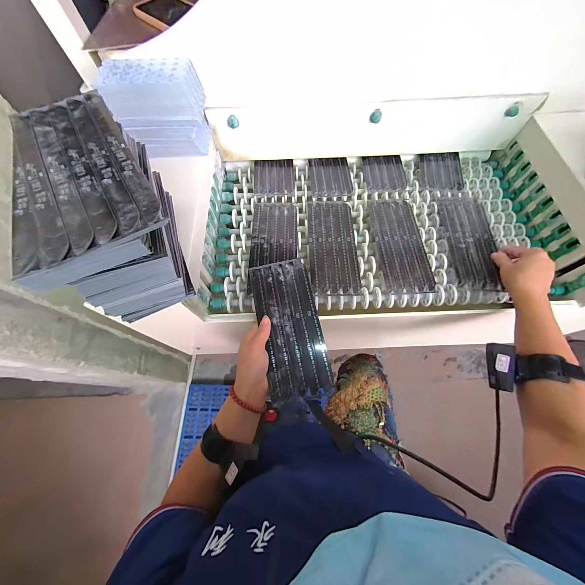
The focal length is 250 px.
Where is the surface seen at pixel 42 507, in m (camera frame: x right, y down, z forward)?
(-1.350, 1.160, 1.339)

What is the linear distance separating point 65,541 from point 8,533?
0.896ft

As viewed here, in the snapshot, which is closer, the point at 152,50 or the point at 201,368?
the point at 152,50

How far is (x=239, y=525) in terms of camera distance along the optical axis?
0.236 metres

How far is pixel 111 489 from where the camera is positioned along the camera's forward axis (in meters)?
1.577

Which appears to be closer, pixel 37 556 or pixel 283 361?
pixel 283 361

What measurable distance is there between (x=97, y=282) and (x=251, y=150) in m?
0.479

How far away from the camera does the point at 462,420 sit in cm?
115.0

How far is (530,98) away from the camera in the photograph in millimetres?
516

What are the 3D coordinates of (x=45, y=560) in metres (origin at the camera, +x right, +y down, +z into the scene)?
(-1.294, 1.405, 1.300)

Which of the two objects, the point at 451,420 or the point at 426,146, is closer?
the point at 426,146

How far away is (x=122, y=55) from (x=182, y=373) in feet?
4.074

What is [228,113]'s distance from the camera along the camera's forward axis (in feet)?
1.710

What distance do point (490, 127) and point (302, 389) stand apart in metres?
0.692

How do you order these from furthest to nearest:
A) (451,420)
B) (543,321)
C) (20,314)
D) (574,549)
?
(451,420)
(20,314)
(543,321)
(574,549)

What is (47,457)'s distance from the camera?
140.8 cm

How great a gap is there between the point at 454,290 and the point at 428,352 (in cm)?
97.6

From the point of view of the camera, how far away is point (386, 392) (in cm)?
68.3

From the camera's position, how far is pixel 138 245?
0.217 metres

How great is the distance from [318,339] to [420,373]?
1129 millimetres

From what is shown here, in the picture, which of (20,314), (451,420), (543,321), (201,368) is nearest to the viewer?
(543,321)

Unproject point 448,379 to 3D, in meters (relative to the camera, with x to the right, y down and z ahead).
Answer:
(0.781, 0.433, 1.241)

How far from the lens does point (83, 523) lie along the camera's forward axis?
4.752 feet
